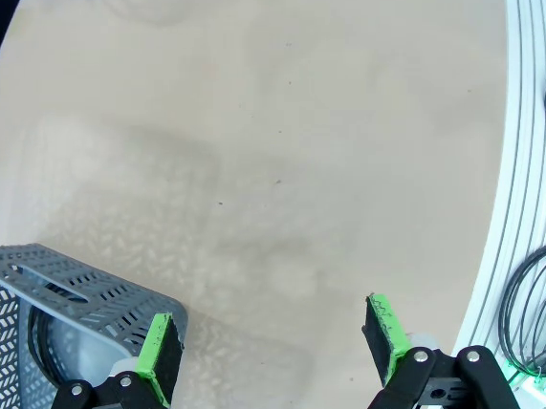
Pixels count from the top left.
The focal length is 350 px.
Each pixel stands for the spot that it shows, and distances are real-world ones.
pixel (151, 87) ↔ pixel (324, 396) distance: 34.0 cm.
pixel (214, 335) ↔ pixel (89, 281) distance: 12.4 cm.
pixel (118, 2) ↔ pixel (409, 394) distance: 40.6 cm.
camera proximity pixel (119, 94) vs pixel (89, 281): Pixel (89, 281).
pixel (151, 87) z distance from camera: 30.2 cm.
